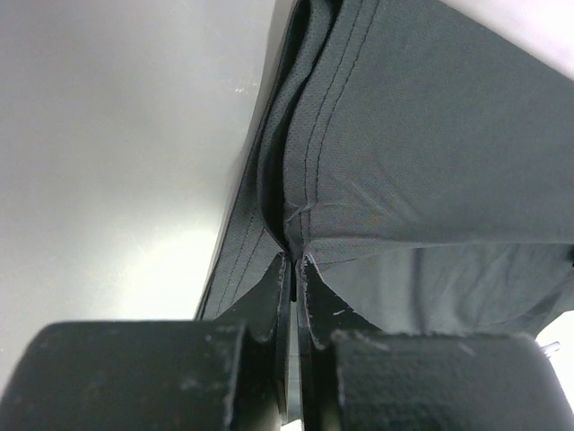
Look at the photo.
Measured from the camera, the black t-shirt located at column 421, row 135 is 17.5 cm away.
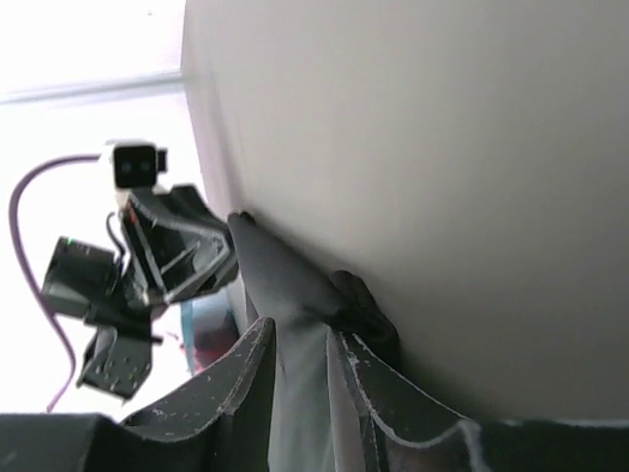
Measured from the camera, the black t-shirt located at column 283, row 282 is 21.1 cm away.
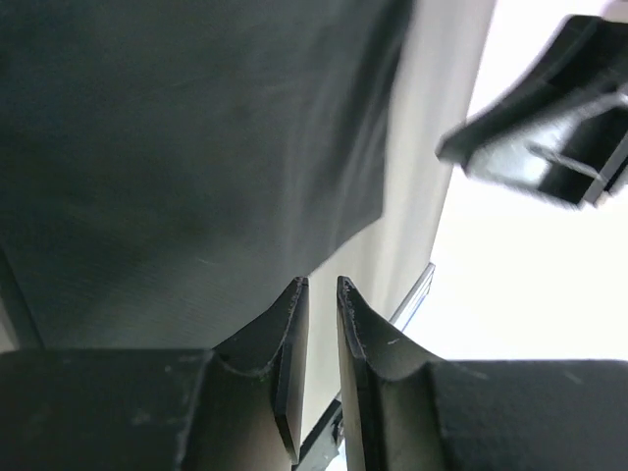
Measured from the camera, the spot at pixel column 198, row 183 is 15.0 cm away.
